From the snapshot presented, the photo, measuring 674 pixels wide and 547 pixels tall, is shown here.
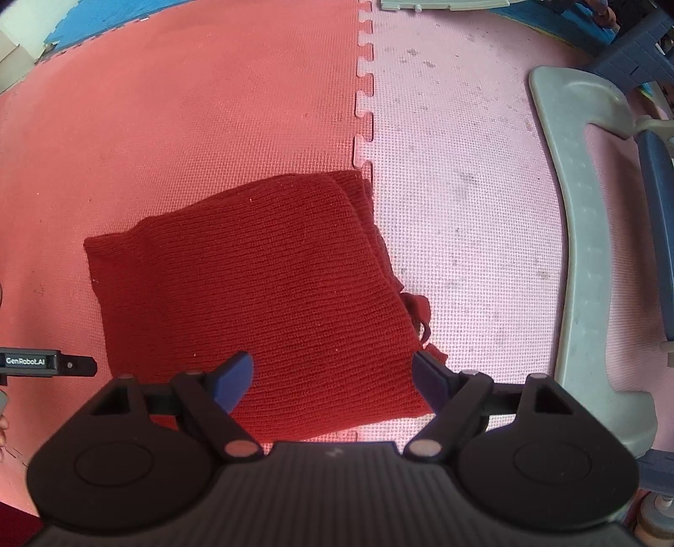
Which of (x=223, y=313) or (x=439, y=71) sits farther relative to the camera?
(x=439, y=71)

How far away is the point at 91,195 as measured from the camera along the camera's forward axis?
1.163ft

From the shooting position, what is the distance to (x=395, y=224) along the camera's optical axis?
0.353m

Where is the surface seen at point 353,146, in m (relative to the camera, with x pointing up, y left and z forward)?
(0.171, -0.024, 0.364)

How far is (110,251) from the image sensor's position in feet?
0.896

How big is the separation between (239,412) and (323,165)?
292mm

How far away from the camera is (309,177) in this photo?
0.287 meters

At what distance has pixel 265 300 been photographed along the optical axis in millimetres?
268

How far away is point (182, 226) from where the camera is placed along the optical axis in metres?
0.274

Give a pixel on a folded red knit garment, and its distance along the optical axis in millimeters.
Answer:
(261, 286), 270 millimeters

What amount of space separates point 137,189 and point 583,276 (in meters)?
0.629

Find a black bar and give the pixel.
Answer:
(31, 361)

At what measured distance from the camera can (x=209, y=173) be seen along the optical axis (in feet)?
1.178

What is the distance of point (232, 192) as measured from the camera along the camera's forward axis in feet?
0.986

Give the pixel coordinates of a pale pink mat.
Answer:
(463, 189)

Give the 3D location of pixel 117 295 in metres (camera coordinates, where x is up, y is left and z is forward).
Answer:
(-0.013, 0.229, 0.271)

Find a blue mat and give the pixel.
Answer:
(105, 16)

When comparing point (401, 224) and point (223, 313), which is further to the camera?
point (401, 224)

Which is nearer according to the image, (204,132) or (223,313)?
(223,313)

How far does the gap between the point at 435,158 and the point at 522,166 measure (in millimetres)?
140

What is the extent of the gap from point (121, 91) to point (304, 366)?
21.79 inches
